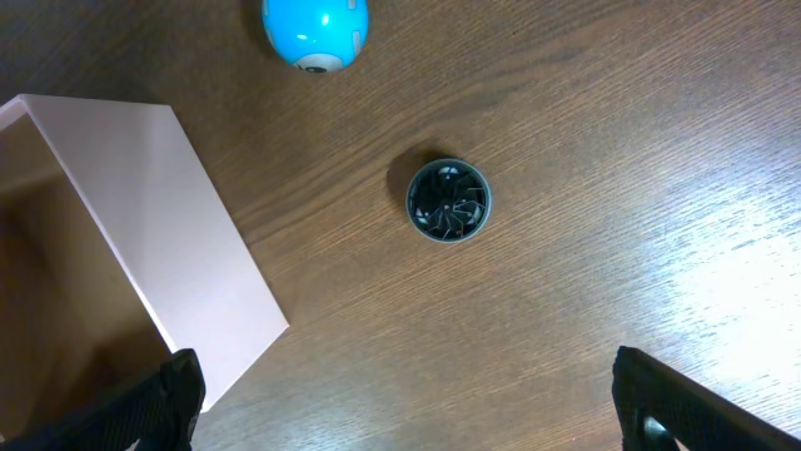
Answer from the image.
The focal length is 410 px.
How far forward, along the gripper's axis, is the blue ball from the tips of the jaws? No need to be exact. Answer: ~16 centimetres
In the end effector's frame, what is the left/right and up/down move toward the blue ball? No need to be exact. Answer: left: 4 centimetres, up: 8 centimetres
